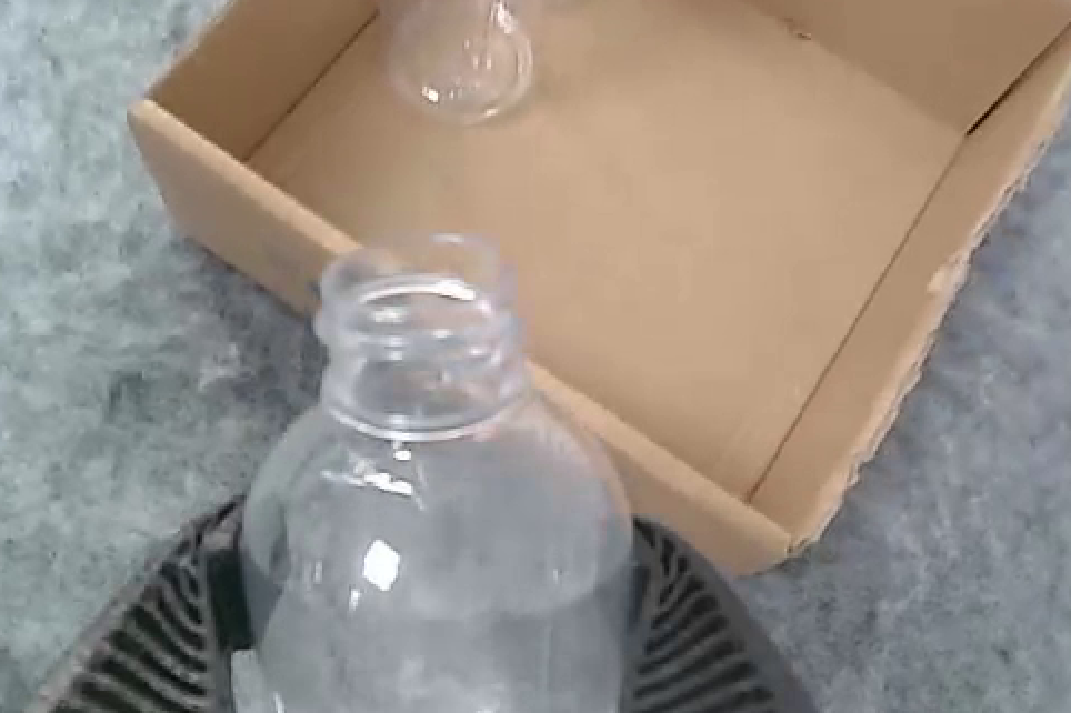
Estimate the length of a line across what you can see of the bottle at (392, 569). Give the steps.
Actual span ≈ 4.5 cm
Edges: (245, 569), (629, 569)
Span in pixels = 629 - 245 = 384 px
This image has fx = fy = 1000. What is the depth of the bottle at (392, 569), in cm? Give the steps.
Distance = focal length × actual span / span in pixels = 1000 × 4.5 / 384 = 11.7 cm
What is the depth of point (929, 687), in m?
0.233
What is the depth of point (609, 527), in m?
0.117
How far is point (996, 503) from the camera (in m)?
0.250
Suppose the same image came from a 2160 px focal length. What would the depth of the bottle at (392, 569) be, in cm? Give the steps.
Distance = focal length × actual span / span in pixels = 2160 × 4.5 / 384 = 25.3 cm
